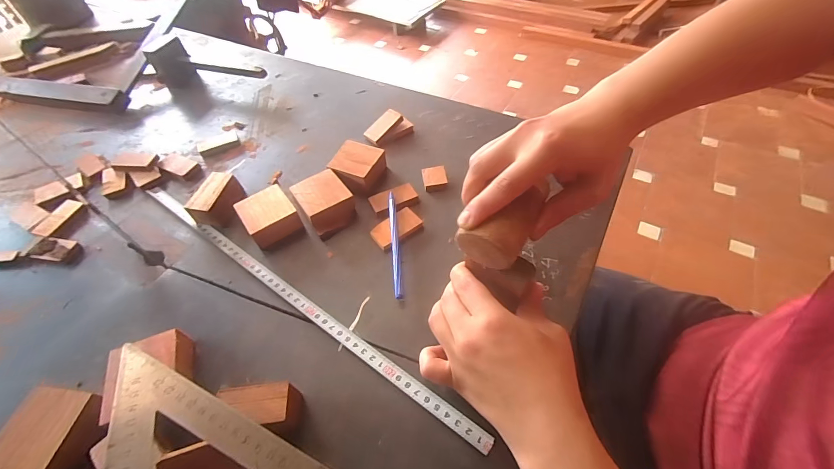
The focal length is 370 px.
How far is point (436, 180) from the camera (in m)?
0.45
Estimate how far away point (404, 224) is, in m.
0.40
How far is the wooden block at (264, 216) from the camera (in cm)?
42.0
